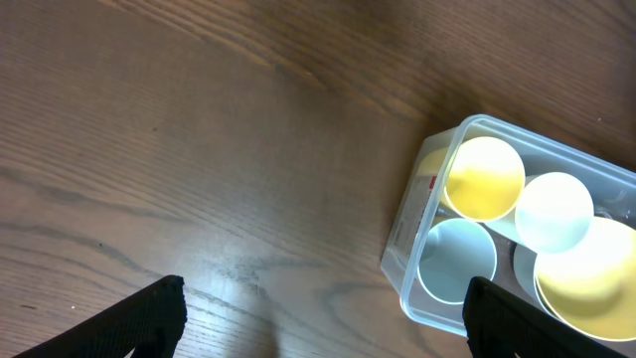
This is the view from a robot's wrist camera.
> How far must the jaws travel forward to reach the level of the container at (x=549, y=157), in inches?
8.1 in.
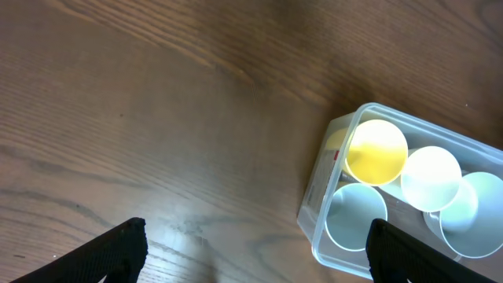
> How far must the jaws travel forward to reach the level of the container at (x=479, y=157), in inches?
8.6 in.
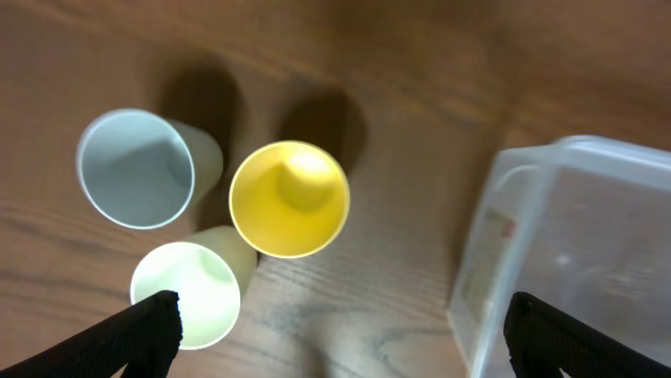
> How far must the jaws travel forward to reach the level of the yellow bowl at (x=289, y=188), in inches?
7.9 in.
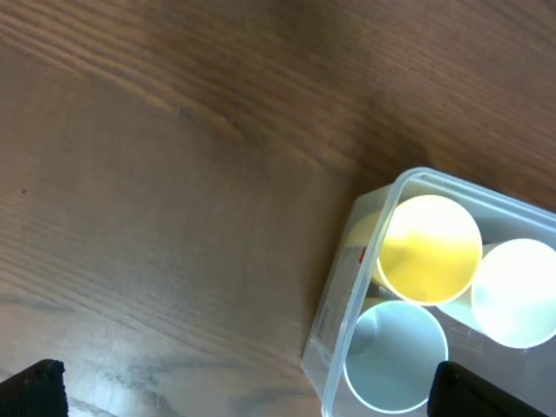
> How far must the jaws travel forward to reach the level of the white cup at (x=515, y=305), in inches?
6.7 in.
